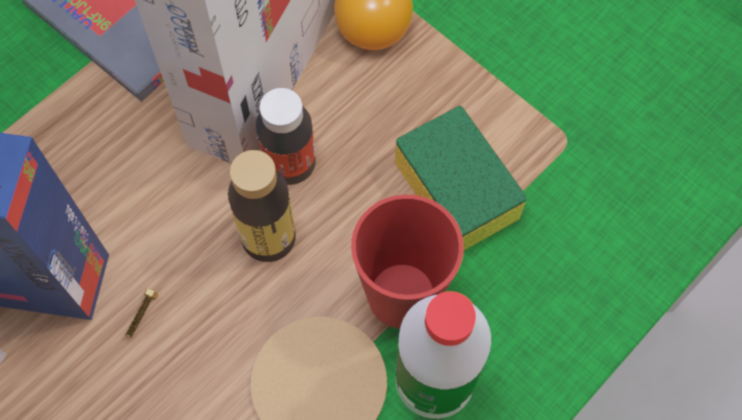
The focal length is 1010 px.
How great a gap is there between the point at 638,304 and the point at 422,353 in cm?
22.2

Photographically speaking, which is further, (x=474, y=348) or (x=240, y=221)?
(x=240, y=221)

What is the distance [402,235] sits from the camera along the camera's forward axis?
0.731 meters

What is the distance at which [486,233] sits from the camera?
77.2 centimetres

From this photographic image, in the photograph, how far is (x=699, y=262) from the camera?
77.8 centimetres

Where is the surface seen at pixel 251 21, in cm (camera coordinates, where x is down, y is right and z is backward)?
(-12.7, -8.0, -68.1)

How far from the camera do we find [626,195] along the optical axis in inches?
31.51

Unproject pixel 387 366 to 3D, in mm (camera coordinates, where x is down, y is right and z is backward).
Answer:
(115, 12, -745)

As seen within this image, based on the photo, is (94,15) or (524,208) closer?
(524,208)

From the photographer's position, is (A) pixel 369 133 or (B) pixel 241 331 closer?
(B) pixel 241 331

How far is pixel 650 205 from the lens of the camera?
79.7 cm

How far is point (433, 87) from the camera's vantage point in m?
0.838

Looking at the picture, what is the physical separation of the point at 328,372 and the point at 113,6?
0.362 meters

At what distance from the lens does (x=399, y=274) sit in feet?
2.522

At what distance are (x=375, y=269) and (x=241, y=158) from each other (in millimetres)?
142

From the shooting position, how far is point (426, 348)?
2.030ft

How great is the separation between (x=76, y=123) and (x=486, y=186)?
1.106ft
